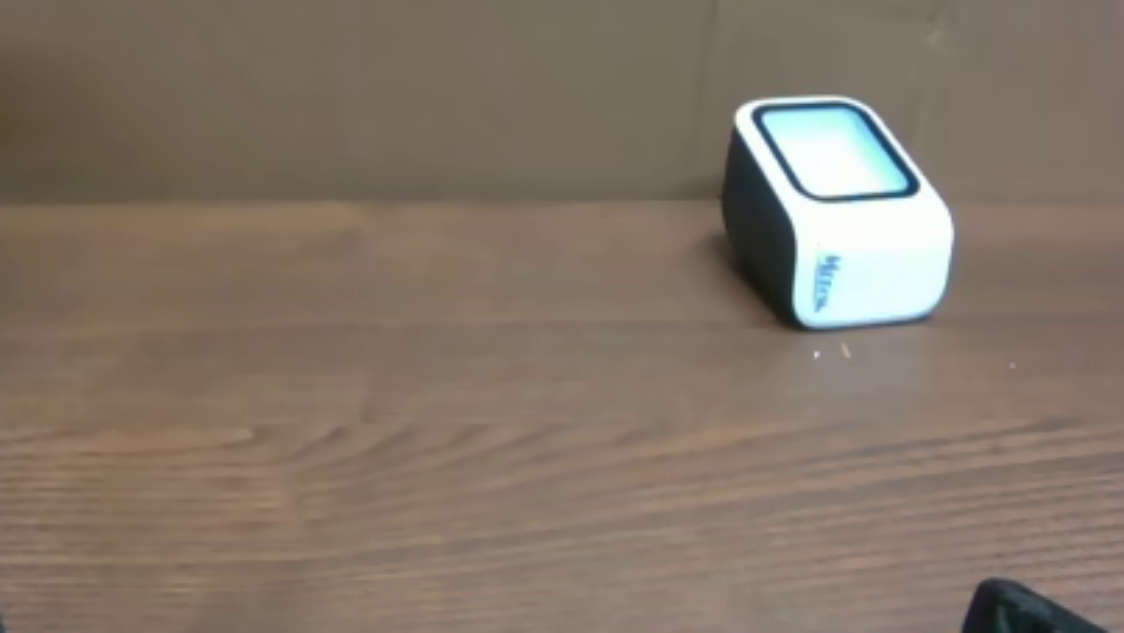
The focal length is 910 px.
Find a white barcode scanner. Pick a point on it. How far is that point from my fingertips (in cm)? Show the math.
Where the fingertips would meet: pixel (453, 629), depth ≈ 9.5 cm
White barcode scanner: pixel (838, 221), depth ≈ 45.7 cm
Forward = object depth − fingertip depth = 45.7 − 9.5 = 36.2 cm
Right of the fingertips ≈ 19.1 cm
Down from the fingertips ≈ -7.8 cm
Distance = √(forward² + right² + down²) = √(36.2² + 19.1² + (-7.8)²) = 41.7 cm
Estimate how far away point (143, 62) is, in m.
0.599
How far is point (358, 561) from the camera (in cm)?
33.5
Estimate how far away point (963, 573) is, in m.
0.328
